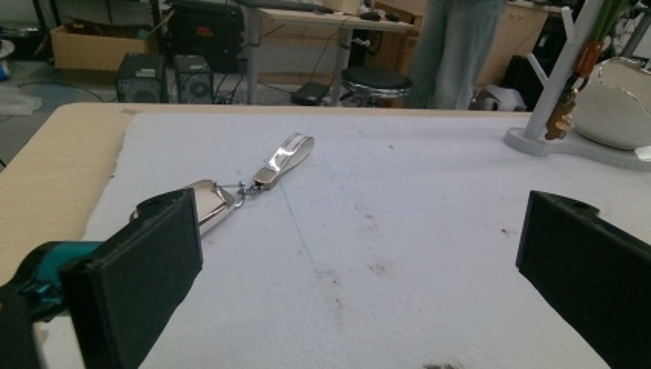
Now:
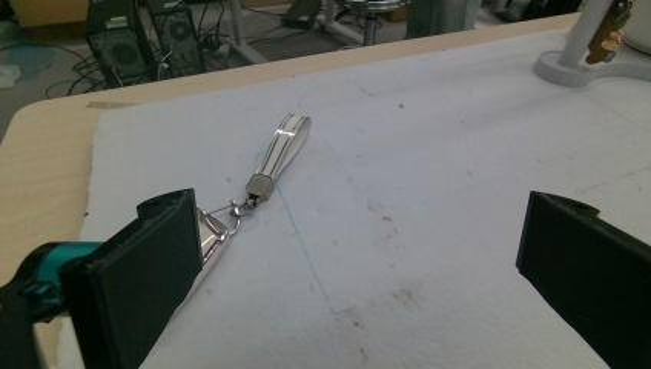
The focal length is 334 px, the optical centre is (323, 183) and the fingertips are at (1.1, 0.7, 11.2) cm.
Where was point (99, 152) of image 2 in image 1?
[129, 138]
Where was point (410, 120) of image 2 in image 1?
[398, 157]
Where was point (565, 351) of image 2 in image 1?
[513, 325]
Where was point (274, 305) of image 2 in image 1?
[265, 259]
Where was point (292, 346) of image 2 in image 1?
[277, 289]
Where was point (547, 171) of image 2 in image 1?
[508, 206]
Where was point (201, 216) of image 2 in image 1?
[214, 187]
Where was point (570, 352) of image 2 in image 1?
[517, 326]
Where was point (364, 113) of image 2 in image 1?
[359, 146]
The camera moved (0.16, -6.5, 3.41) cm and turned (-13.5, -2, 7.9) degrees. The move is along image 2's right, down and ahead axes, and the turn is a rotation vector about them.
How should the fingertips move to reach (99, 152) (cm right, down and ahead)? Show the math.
Same point in image 1: (129, 138)
Lens distortion: small
With the camera's turn undone = (129, 138) rotated by (13.5, 2, -7.9) degrees = (125, 84)
Disparity in y = 84 - 152 = -68 px
Pixels from centre = 84 - 183 = -99 px
Depth = (focal length · move down - pixels from centre · move ahead) / disparity = (334 · (-6.5) - (-99) · 3.41) / (-68) = (-2171 - (-337.59)) / (-68) = -1833.41 / (-68) = 27.0 cm
Right of the camera ≈ -18.4 cm
Down from the camera ≈ -2.5 cm
From the fingertips = (right, down, depth) - fingertips = (-18.4, -2.5, 27.0) - (1.1, 0.7, 11.2) = (-19.5, -3.2, 15.8) cm
Would closing now pinch that exact spot? no
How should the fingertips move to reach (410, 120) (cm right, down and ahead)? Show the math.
Same point in image 1: (398, 157)
Lens distortion: small
With the camera's turn undone = (398, 157) rotated by (13.5, 2, -7.9) degrees = (404, 63)
Disparity in y = 63 - 120 = -57 px
Pixels from centre = 63 - 183 = -120 px
Depth = (focal length · move down - pixels from centre · move ahead) / disparity = (334 · (-6.5) - (-120) · 3.41) / (-57) = (-2171 - (-409.2)) / (-57) = -1761.8 / (-57) = 30.9 cm
Right of the camera = (x - centre x) · depth / focal length = (410 - 323) · 30.9 / 334 = 8.0 cm
Down from the camera = (y - centre y) · depth / focal length = (120 - 183) · 30.9 / 334 = -5.8 cm
From the fingertips = (right, down, depth) - fingertips = (8.0, -5.8, 30.9) - (1.1, 0.7, 11.2) = (6.9, -6.5, 19.7) cm
Would closing now pinch that exact spot? no
